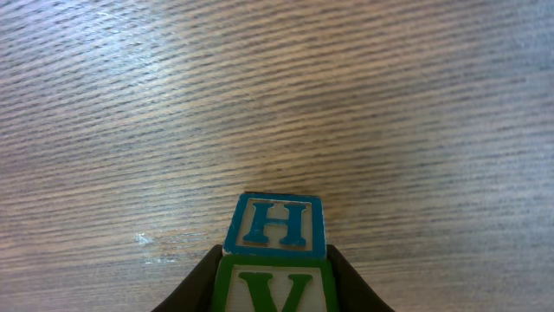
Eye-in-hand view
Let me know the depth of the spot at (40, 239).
About 12.8 centimeters.
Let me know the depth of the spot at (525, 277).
About 11.4 centimeters.
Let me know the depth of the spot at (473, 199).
About 9.9 centimeters.
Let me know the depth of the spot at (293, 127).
About 9.3 centimeters.
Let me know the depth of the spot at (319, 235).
About 8.3 centimeters.
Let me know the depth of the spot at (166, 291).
About 13.7 centimeters.
